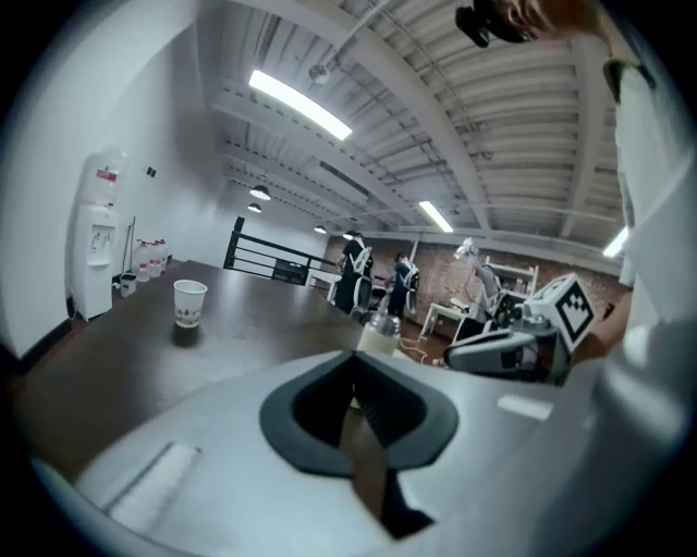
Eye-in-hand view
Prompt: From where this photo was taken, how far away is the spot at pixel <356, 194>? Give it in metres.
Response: 3.517

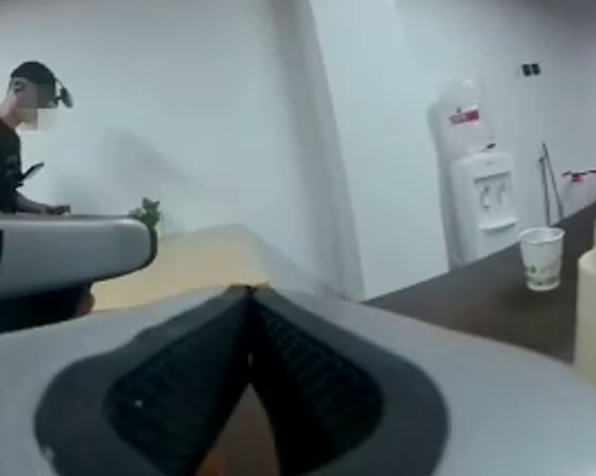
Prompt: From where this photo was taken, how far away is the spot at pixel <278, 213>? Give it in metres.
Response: 1.819

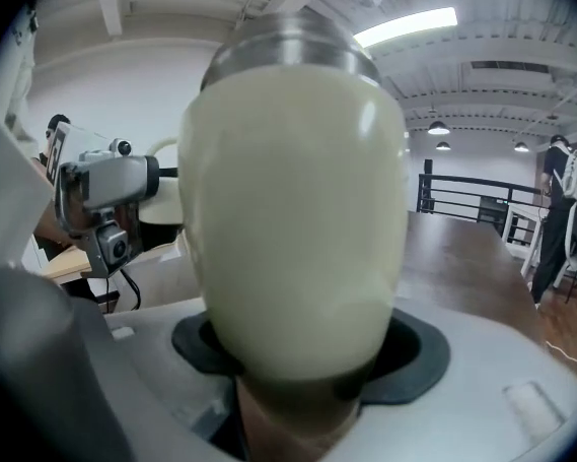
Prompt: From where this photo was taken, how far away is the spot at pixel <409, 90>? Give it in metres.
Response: 1.922

